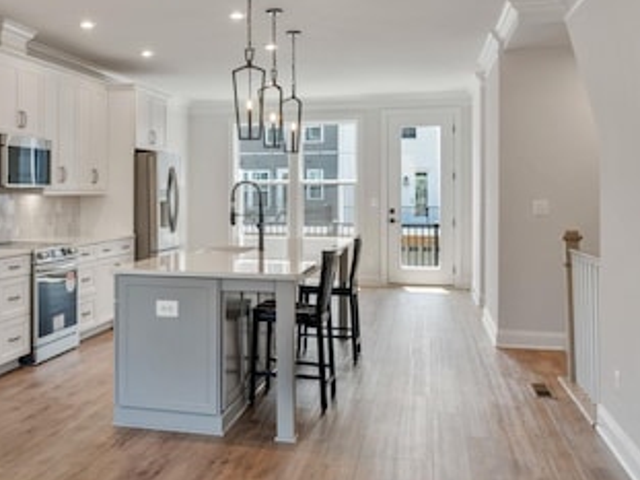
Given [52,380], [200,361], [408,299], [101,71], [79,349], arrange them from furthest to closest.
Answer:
[408,299], [101,71], [79,349], [52,380], [200,361]

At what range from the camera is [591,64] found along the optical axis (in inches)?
170

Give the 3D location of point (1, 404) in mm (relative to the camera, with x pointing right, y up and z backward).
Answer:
(-1997, -1036, -4203)

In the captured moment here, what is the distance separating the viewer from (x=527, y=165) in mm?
6097

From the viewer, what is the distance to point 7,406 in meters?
4.17

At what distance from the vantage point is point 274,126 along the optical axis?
5.41 m

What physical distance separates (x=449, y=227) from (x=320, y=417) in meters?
5.87

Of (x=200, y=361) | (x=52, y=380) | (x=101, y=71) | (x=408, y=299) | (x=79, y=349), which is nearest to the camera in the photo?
(x=200, y=361)

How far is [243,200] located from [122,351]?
20.9ft

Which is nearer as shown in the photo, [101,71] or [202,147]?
[101,71]

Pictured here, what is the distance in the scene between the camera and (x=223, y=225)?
33.0 ft

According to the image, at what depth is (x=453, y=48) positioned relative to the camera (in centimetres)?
668

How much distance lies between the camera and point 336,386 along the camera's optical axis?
4.90m

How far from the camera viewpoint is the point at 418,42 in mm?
6357

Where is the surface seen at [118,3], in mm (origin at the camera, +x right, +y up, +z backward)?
(-1423, 1675, -4669)

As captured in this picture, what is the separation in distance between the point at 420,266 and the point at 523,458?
6151mm

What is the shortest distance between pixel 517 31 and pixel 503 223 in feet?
5.26

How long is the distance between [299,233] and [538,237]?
172 inches

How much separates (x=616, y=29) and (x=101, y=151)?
15.6 ft

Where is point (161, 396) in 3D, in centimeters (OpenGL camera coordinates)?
(-90, -88, -390)

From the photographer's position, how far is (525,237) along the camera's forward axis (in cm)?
614

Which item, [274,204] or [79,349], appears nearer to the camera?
[79,349]

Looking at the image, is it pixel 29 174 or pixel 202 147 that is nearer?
pixel 29 174
